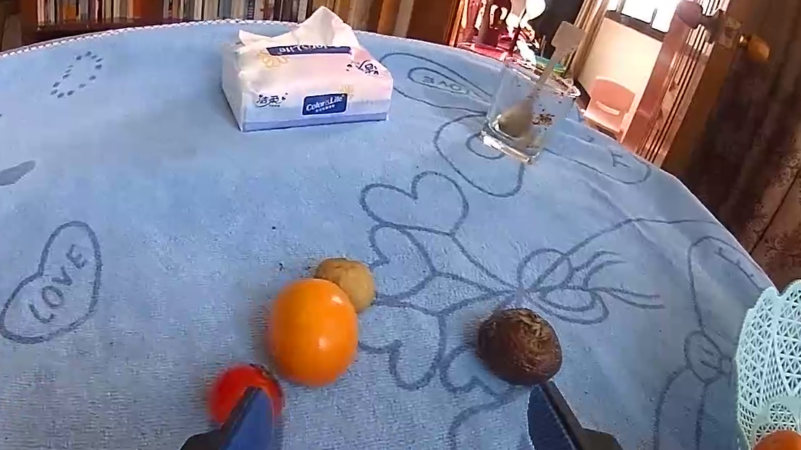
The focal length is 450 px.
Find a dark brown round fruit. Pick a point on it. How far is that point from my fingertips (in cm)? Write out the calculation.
Where the fingertips would meet: pixel (399, 389), depth ≈ 13.1 cm
Dark brown round fruit: pixel (519, 347), depth ≈ 19.0 cm
Ahead = object depth − fingertip depth = 19.0 − 13.1 = 5.9 cm
Right of the fingertips ≈ 5.3 cm
Down from the fingertips ≈ -0.2 cm
Total distance = √(ahead² + right² + down²) = √(5.9² + 5.3² + (-0.2)²) = 7.9 cm
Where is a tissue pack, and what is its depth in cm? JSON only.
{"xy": [306, 76], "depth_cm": 30.1}
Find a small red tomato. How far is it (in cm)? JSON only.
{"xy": [233, 379], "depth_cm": 14.7}
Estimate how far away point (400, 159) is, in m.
0.31
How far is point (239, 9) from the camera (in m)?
1.14
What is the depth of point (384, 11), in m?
1.05
